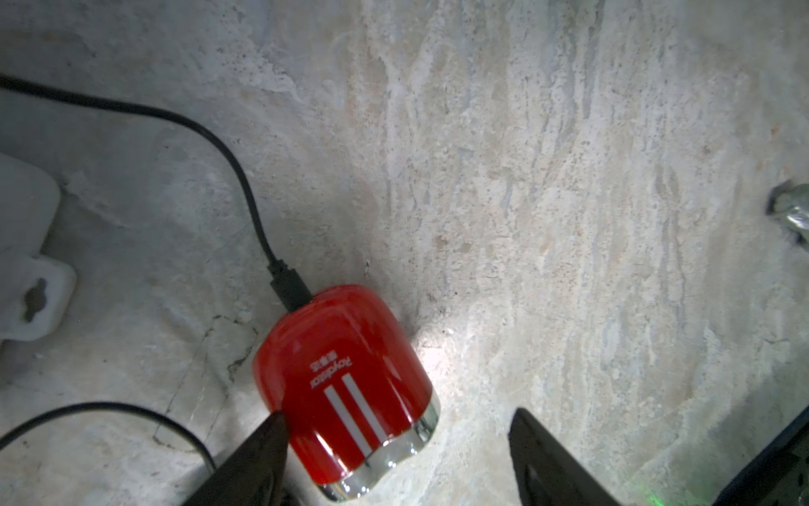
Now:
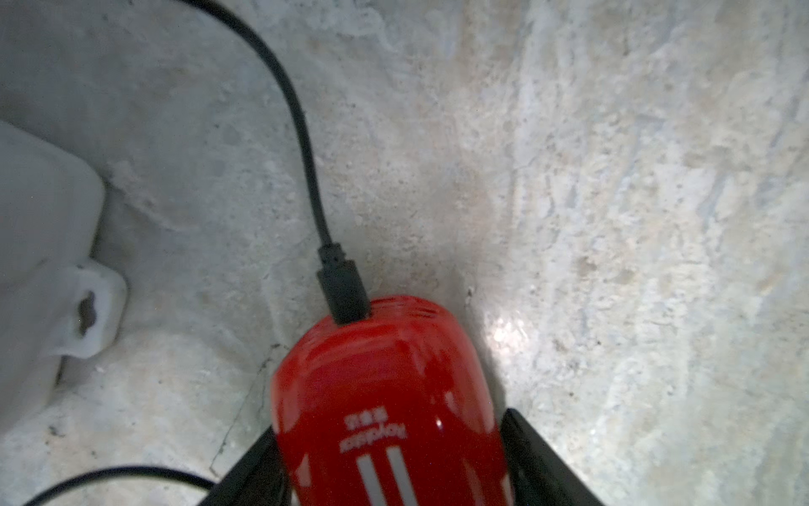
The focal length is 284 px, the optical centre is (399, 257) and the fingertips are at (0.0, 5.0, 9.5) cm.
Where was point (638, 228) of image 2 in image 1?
[469, 216]
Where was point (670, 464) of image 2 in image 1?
[512, 374]
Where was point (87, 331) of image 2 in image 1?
[35, 316]
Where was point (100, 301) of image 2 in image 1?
[51, 287]
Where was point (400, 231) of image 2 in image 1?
[314, 222]
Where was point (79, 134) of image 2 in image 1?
[38, 150]
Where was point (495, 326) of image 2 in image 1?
[387, 287]
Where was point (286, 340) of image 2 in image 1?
[226, 311]
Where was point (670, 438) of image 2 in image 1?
[509, 355]
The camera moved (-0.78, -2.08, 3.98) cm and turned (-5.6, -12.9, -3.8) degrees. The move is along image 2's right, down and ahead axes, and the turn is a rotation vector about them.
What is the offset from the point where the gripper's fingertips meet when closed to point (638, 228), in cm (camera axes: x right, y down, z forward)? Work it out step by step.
Same point in image 1: (469, 216)
Lens distortion: small
Corrected for the turn = (469, 216) rotated by (5.6, 12.9, 3.8) degrees = (548, 190)
Parallax in x = 548 - 638 = -90 px
Pixels from centre = 548 - 399 = 149 px
Depth = (focal length * move right - pixels from centre * move ahead) / parallax = (284 * (-0.78) - 149 * 3.98) / (-90) = (-221.52 - 593.02) / (-90) = -814.54 / (-90) = 9.1 cm
Right of the camera = (x - centre x) * depth / focal length = (638 - 399) * 9.1 / 284 = 7.7 cm
Down from the camera = (y - centre y) * depth / focal length = (228 - 257) * 9.1 / 284 = -0.9 cm
From the fingertips = (right, down, depth) - fingertips = (7.7, -0.9, 9.1) - (0.0, 5.0, 9.5) = (7.7, -5.9, -0.4) cm
Is that point where the fingertips would close? no
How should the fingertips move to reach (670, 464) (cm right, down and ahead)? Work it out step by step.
Same point in image 1: (512, 374)
Lens distortion: small
Corrected for the turn = (512, 374) rotated by (5.6, 12.9, 3.8) degrees = (580, 364)
Parallax in y = 364 - 464 = -100 px
Pixels from centre = 364 - 257 = 107 px
Depth = (focal length * move down - pixels from centre * move ahead) / parallax = (284 * (-2.08) - 107 * 3.98) / (-100) = (-590.72 - 425.86) / (-100) = -1016.58 / (-100) = 10.2 cm
Right of the camera: about 9.8 cm
Down from the camera: about 7.0 cm
From the fingertips = (right, down, depth) - fingertips = (9.8, 7.0, 10.2) - (0.0, 5.0, 9.5) = (9.8, 2.0, 0.7) cm
Is that point where the fingertips would close? no
